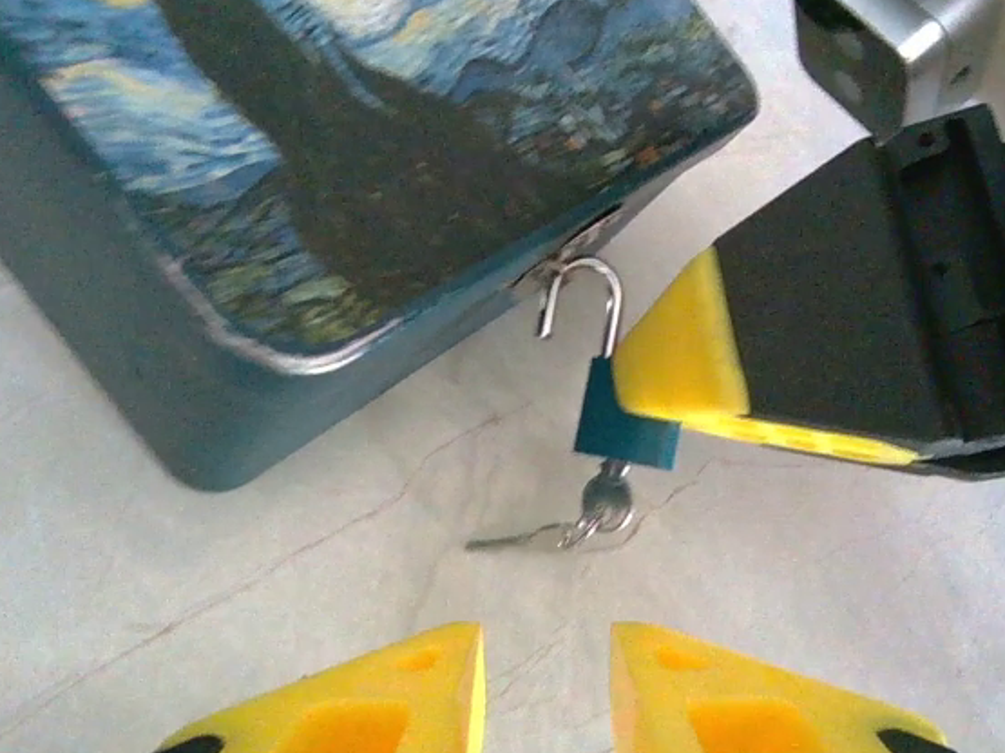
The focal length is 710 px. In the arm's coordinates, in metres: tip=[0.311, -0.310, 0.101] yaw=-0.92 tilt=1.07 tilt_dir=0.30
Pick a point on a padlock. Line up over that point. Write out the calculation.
Padlock: pixel (611, 433)
Going straight down, the gripper lands at: (345, 711)
Error right in the image ≈ 0.040 m
Error up in the image ≈ 0.058 m
Image right, in the arm's axes = (cos(yaw), sin(yaw)) = (cos(-0.92), sin(-0.92)) = (0.606, -0.796)
Image up, in the arm's axes = (-sin(yaw), cos(yaw)) = (0.796, 0.606)
Move = error right * image right + error up * image up = 0.040 * (0.606, -0.796) + 0.058 * (0.796, 0.606) = (0.070, 0.003) m
New position = tip + move = (0.311, -0.310) + (0.070, 0.003) = (0.381, -0.307) m
Length of the move = sqrt(0.070^2 + 0.003^2) = 0.070 m
Already lined up (within 0.02 m)? 0.070 >= 0.02, so no
